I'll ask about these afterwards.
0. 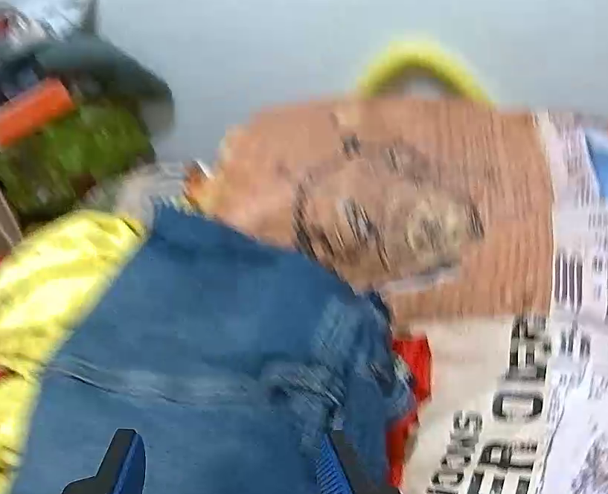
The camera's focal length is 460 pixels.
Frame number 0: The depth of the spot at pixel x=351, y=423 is 0.209 metres.
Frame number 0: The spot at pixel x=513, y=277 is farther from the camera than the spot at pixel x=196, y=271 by 0.105 metres.
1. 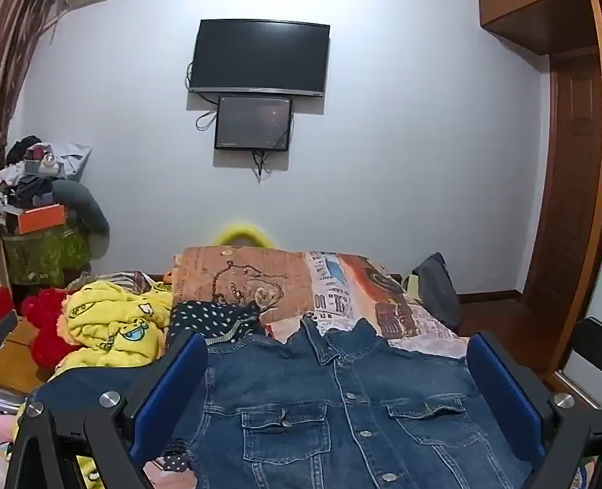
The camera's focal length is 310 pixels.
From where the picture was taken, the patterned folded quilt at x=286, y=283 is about 0.970 metres away.
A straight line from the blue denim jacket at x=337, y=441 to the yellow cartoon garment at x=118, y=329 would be 0.526 metres long.
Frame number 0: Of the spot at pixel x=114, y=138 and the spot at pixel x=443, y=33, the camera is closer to the spot at pixel x=443, y=33.
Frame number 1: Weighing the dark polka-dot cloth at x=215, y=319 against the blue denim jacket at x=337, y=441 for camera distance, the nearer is the blue denim jacket.
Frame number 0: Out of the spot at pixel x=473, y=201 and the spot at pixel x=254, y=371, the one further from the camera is the spot at pixel x=473, y=201.
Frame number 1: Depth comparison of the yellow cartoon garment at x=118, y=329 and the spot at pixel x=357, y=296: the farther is the spot at pixel x=357, y=296.
